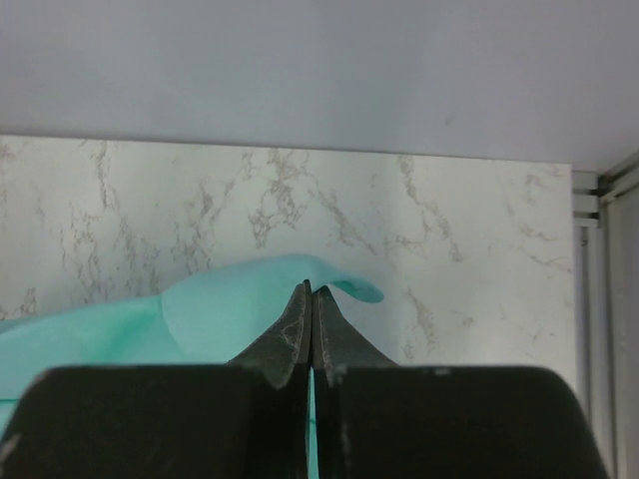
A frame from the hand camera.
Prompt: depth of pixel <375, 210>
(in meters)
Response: About 0.482 meters

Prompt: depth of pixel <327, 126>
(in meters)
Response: About 0.455 meters

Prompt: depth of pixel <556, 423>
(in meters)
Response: About 0.031 meters

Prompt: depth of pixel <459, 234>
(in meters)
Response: About 0.462 meters

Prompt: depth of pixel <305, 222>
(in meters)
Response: About 0.490 meters

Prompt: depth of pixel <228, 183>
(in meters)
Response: About 0.517 meters

